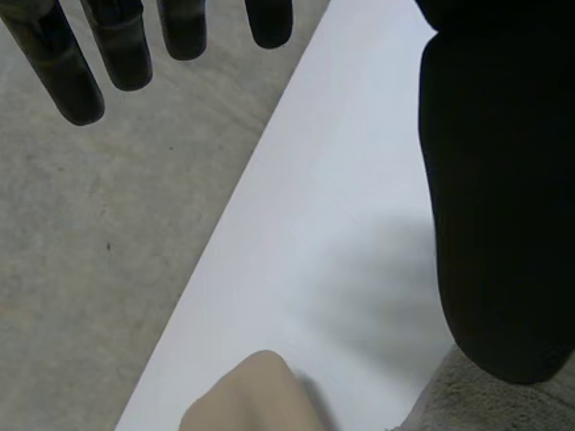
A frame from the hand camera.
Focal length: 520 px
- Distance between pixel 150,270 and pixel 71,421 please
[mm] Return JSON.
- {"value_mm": 189}
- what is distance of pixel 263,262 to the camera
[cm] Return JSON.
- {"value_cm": 45}
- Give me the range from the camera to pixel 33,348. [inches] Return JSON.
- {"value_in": 21}
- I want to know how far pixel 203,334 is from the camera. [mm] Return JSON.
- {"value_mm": 491}
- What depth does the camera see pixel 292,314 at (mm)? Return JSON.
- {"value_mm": 368}
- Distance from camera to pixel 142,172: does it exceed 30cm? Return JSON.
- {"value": true}
